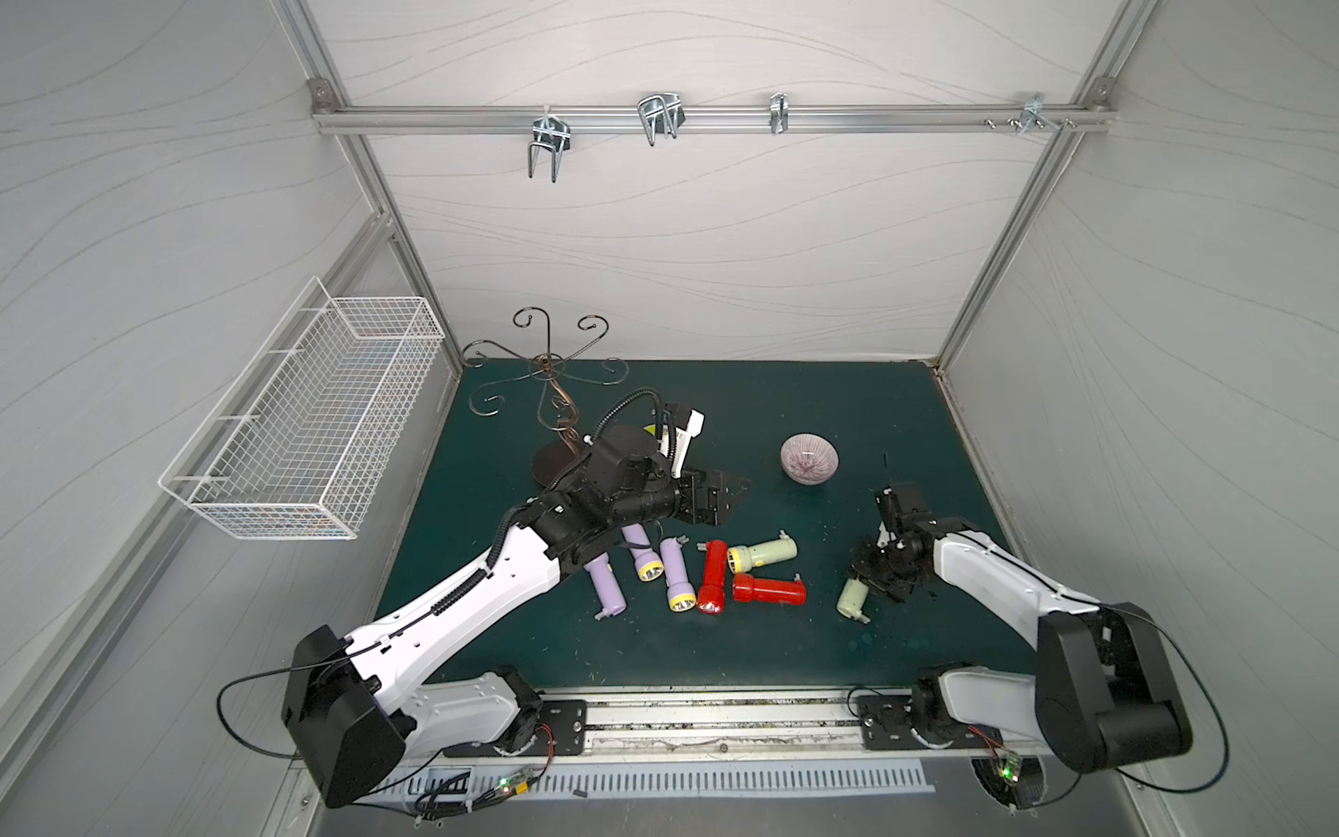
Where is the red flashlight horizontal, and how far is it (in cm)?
(763, 591), 85.0 cm
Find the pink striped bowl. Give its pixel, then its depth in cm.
(812, 459), 104.6 cm
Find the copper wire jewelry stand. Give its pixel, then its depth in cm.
(557, 466), 101.9 cm
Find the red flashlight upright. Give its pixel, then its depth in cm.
(712, 595), 85.7 cm
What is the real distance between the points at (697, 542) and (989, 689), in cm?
48.2
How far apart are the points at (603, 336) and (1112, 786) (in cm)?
98.8
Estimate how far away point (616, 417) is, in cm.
54.4
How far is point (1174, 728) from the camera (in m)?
0.421
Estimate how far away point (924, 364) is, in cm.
126.2
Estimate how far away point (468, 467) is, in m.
1.034
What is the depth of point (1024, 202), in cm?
94.2
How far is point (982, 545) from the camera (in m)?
0.588
